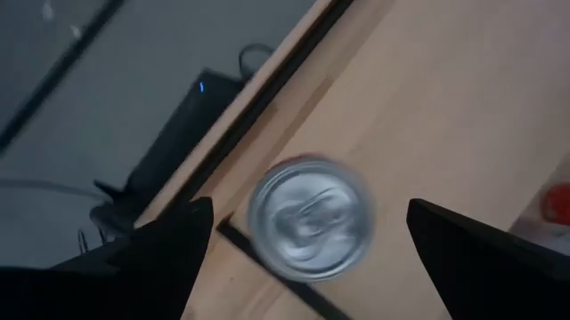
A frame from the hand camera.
I need the approach-axis distance from the fingertips to the silver canned beverage at 312,207. Use cm. The silver canned beverage at 312,207 is 1.9 centimetres ahead.
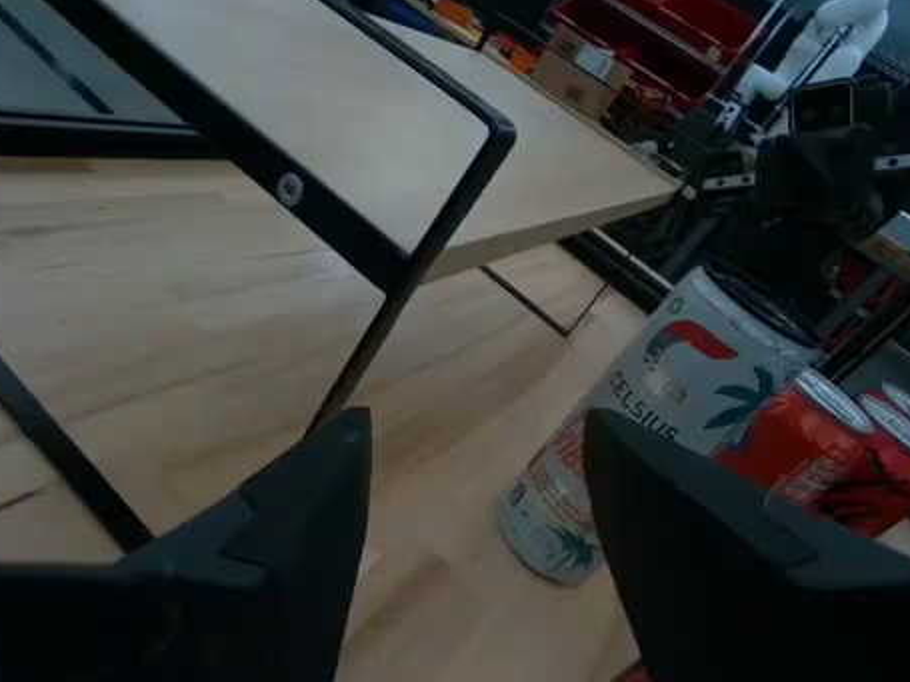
I need the approach-axis distance from the fingertips to the red-and-silver can at 799,449. Use cm. The red-and-silver can at 799,449 is 18.2 centimetres ahead.
